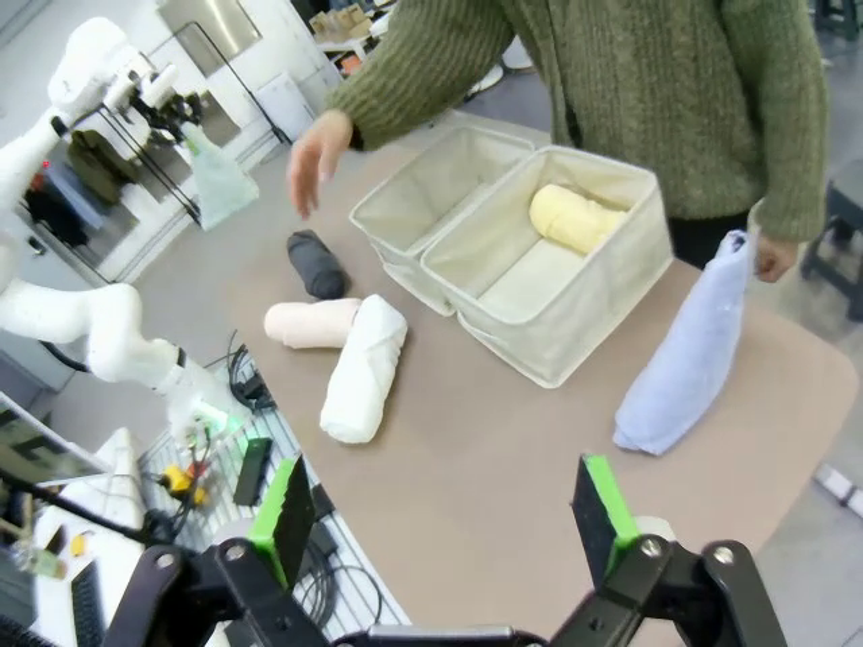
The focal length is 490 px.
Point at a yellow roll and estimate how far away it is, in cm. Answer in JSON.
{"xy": [568, 219], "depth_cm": 67.8}
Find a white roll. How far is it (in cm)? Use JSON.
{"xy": [352, 414], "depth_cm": 65.2}
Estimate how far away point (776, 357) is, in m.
0.501
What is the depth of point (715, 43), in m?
0.441
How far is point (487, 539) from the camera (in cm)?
54.2
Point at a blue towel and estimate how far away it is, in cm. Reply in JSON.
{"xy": [684, 376], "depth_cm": 46.3}
